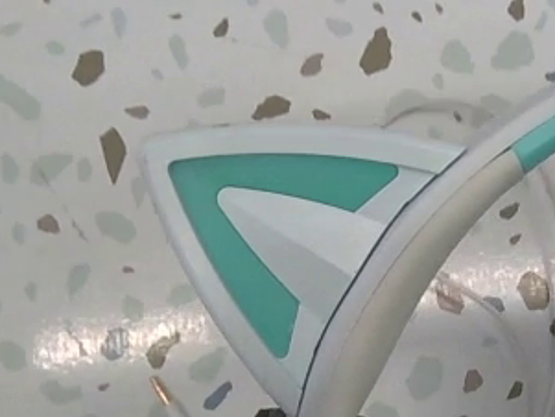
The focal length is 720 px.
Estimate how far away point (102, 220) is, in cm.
34.0
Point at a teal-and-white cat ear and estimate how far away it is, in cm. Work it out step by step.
Location: (275, 214)
Edges: (151, 141), (357, 270)
Size in pixels = √((357 − 151)² + (270 − 141)²) = 243 px
Physical size ≈ 4.3 cm
Distance from the camera = focal length × physical size / size in pixels = 720 × 4.3 / 243 = 12.7 cm
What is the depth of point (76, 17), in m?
0.350
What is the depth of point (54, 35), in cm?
34.9
